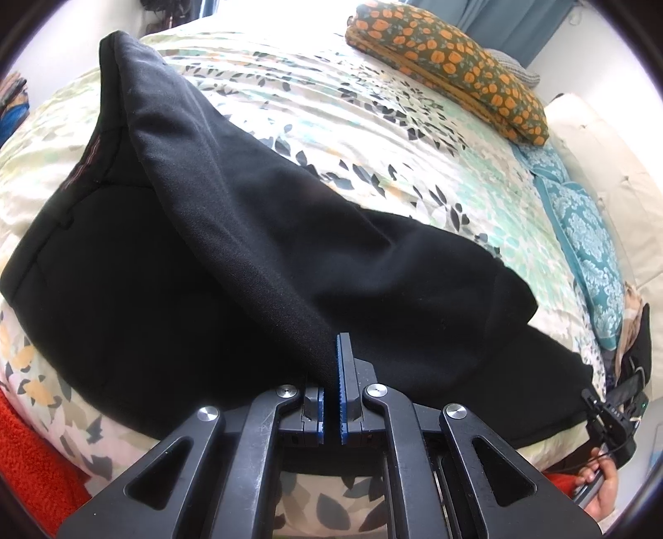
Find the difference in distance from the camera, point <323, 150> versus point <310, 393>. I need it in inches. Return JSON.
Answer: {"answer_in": 8.2}
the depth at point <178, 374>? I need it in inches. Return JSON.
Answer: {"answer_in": 4.1}
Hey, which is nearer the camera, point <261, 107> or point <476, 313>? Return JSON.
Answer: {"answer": "point <476, 313>"}
